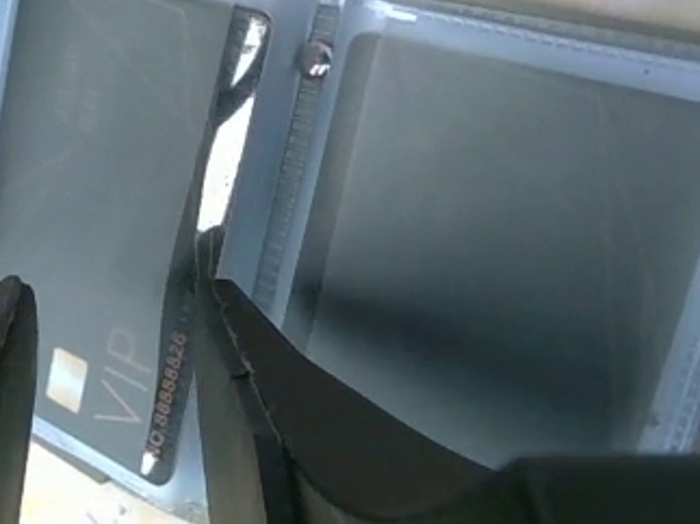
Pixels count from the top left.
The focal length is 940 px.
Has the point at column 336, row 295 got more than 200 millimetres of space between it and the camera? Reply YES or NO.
NO
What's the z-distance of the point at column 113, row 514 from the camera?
189 millimetres
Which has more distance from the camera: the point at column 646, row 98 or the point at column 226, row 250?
the point at column 226, row 250
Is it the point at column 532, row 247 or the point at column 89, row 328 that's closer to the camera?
the point at column 532, row 247
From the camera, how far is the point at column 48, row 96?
174 millimetres
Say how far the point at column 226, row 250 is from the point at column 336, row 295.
21 millimetres
